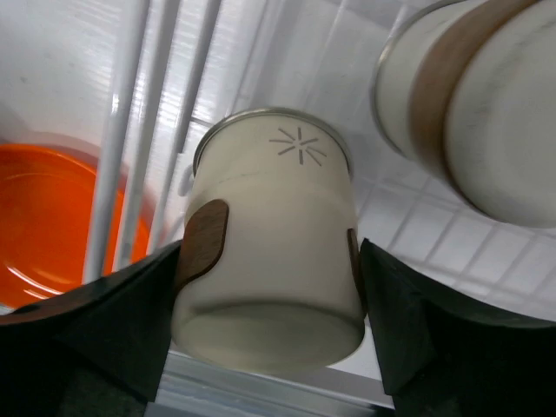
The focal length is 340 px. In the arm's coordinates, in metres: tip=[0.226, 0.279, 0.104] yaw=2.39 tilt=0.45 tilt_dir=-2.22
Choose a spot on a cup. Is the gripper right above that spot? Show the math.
Cup: pixel (269, 288)
Spot straight below the gripper: (272, 249)
Gap right in the picture ~ 0.004 m
Gap up in the picture ~ 0.015 m (measured parallel to the ground, though from here the point appears below the landing spot)
Picture right, in the arm's axes = (cos(yaw), sin(yaw)) = (cos(2.39), sin(2.39)) = (-0.731, 0.683)
Picture up, in the arm's axes = (-sin(yaw), cos(yaw)) = (-0.683, -0.731)
Move = gap right * picture right + gap up * picture up = 0.004 * (-0.731, 0.683) + 0.015 * (-0.683, -0.731) = (-0.013, -0.008) m
Goal = tip + move = (0.226, 0.279) + (-0.013, -0.008) = (0.213, 0.271) m
Length of the move = sqrt((-0.013)**2 + (-0.008)**2) = 0.015 m
Lined up (within 0.02 m)? 0.015 < 0.02, so yes
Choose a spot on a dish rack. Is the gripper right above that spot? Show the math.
Dish rack: pixel (304, 56)
Spot straight below the gripper: (272, 249)
Gap right in the picture ~ 0.012 m
Gap up in the picture ~ 0.077 m
Picture right, in the arm's axes = (cos(yaw), sin(yaw)) = (cos(2.39), sin(2.39)) = (-0.731, 0.683)
Picture up, in the arm's axes = (-sin(yaw), cos(yaw)) = (-0.683, -0.731)
Move = gap right * picture right + gap up * picture up = 0.012 * (-0.731, 0.683) + 0.077 * (-0.683, -0.731) = (-0.061, -0.048) m
Goal = tip + move = (0.226, 0.279) + (-0.061, -0.048) = (0.165, 0.231) m
Length of the move = sqrt((-0.061)**2 + (-0.048)**2) = 0.078 m
Lined up (within 0.02 m)? 0.078 >= 0.02, so no
